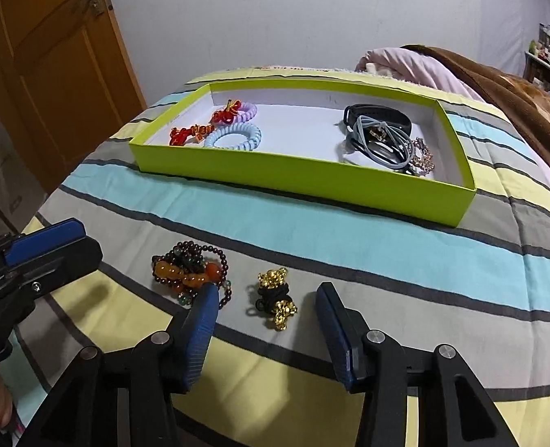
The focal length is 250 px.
closer: the spot at pixel <166, 349> or the spot at pixel <183, 106> = spot at pixel <166, 349>
closest between the spot at pixel <418, 40> and the spot at pixel <360, 330> = spot at pixel <360, 330>
camera-to-spot at pixel <159, 89> distance (mm) = 1135
the spot at pixel <200, 95> depth (from camera) (mm) = 279
the spot at pixel <62, 158> depth from viewpoint (mm) = 1009
